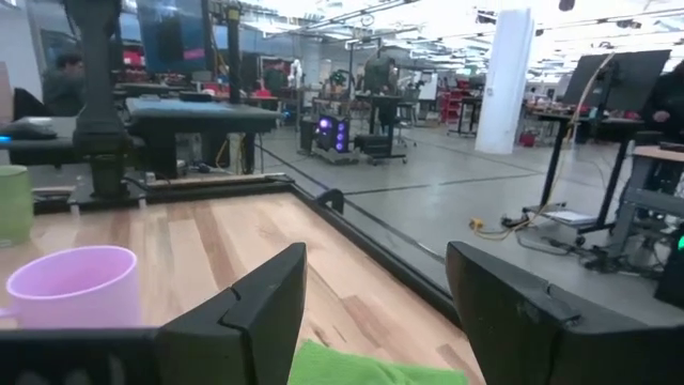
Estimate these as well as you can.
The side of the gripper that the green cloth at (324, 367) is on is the left.
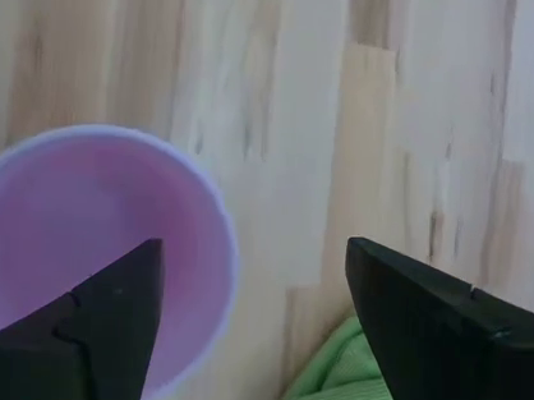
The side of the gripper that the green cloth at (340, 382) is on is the right.
